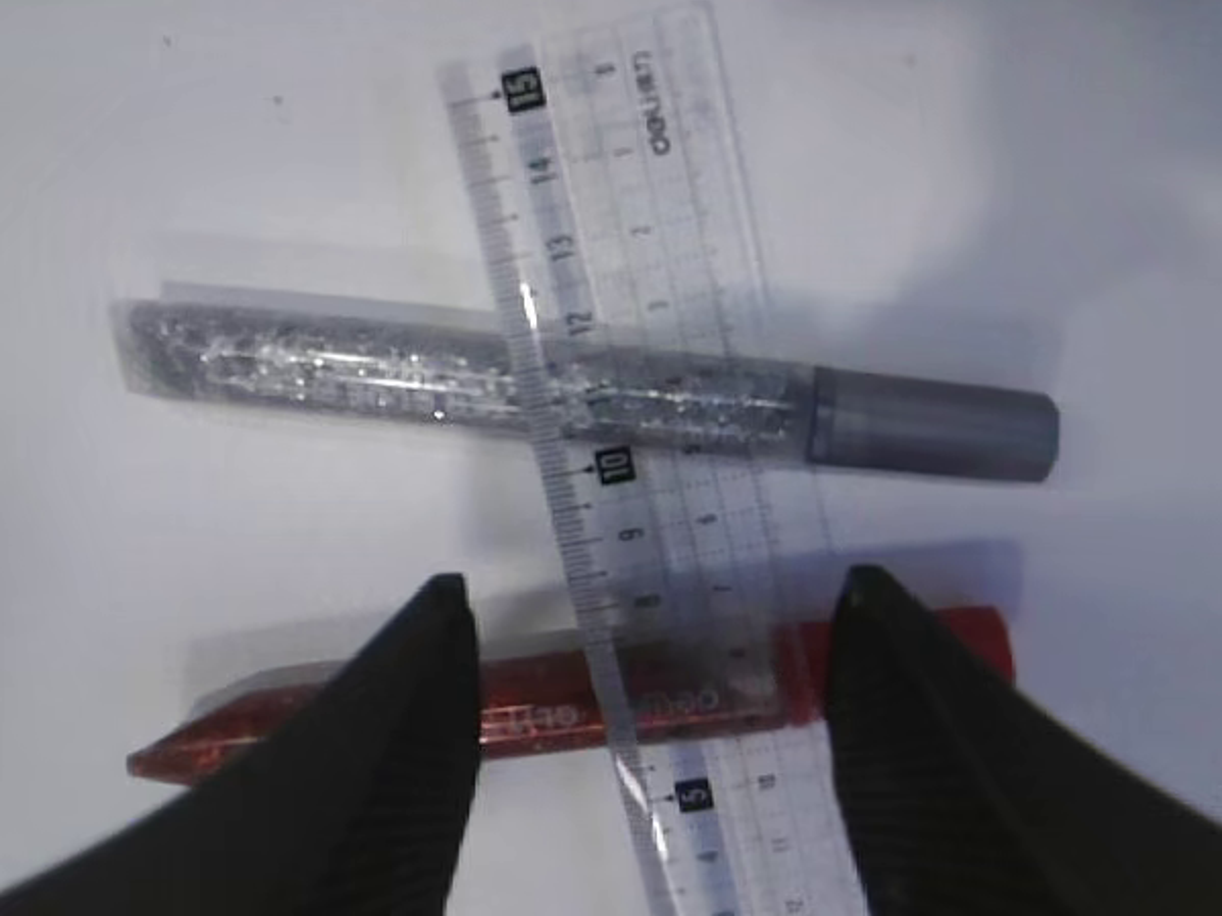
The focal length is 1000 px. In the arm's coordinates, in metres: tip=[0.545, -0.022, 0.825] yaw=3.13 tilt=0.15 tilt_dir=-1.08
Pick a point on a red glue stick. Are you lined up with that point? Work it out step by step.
Red glue stick: at (553, 702)
Where the gripper would land: (654, 524)
Error right in the image ≈ -0.015 m
Error up in the image ≈ -0.026 m
Image right, in the arm's axes = (cos(yaw), sin(yaw)) = (cos(3.13), sin(3.13)) = (-1.000, 0.012)
Image up, in the arm's axes = (-sin(yaw), cos(yaw)) = (-0.012, -1.000)
Move = error right * image right + error up * image up = -0.015 * (-1.000, 0.012) + (-0.026) * (-0.012, -1.000) = (0.015, 0.026) m
Target = tip + move = (0.545, -0.022) + (0.015, 0.026) = (0.560, 0.004) m
Distance to move = sqrt(0.015^2 + 0.026^2) = 0.030 m
Lined up (within 0.02 m)? 0.030 >= 0.02, so no
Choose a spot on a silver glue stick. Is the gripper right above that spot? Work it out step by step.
Silver glue stick: at (574, 388)
Where the gripper would land: (654, 524)
Error right in the image ≈ -0.011 m
Error up in the image ≈ 0.020 m
Image right, in the arm's axes = (cos(yaw), sin(yaw)) = (cos(3.13), sin(3.13)) = (-1.000, 0.012)
Image up, in the arm's axes = (-sin(yaw), cos(yaw)) = (-0.012, -1.000)
Move = error right * image right + error up * image up = -0.011 * (-1.000, 0.012) + 0.020 * (-0.012, -1.000) = (0.011, -0.020) m
Target = tip + move = (0.545, -0.022) + (0.011, -0.020) = (0.556, -0.042) m
Distance to move = sqrt(0.011^2 + (-0.020)^2) = 0.023 m
Lined up (within 0.02 m)? 0.023 >= 0.02, so no
